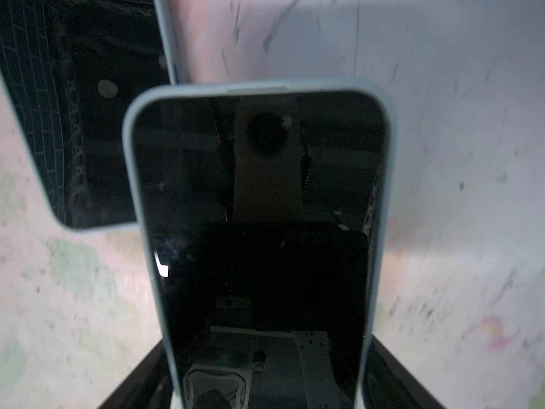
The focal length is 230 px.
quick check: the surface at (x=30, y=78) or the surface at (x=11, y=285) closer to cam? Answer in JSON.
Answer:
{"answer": "surface at (x=30, y=78)"}
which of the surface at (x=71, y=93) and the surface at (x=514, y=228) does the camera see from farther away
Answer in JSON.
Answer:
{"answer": "surface at (x=514, y=228)"}
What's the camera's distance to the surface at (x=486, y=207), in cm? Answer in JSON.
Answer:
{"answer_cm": 12.9}
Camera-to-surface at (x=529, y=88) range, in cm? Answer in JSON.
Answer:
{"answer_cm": 11.7}
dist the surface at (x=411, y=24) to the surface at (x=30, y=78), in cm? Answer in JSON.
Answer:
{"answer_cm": 16.5}
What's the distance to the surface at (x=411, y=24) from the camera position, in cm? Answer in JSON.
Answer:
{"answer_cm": 10.7}
